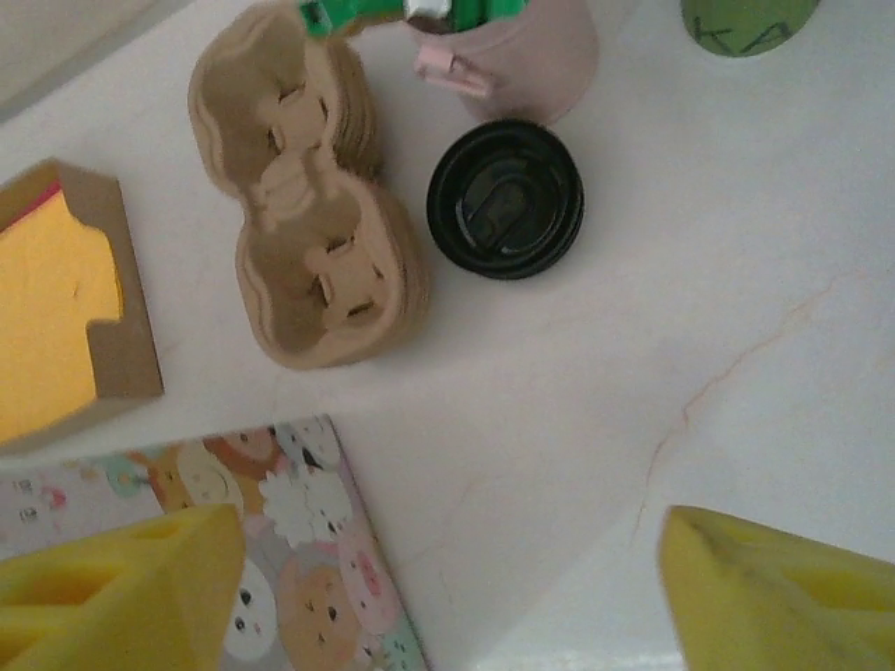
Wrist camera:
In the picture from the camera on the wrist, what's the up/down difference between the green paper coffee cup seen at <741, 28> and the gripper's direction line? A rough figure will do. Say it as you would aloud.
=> Up by eighty-seven millimetres.
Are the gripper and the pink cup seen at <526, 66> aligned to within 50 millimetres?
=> No.
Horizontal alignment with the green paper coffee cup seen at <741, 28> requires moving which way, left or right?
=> Right.
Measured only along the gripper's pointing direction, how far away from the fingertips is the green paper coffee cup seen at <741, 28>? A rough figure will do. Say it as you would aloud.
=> Two hundred thirty-eight millimetres.
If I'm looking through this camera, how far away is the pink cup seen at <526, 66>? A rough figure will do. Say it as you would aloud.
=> Two hundred seventy-five millimetres.
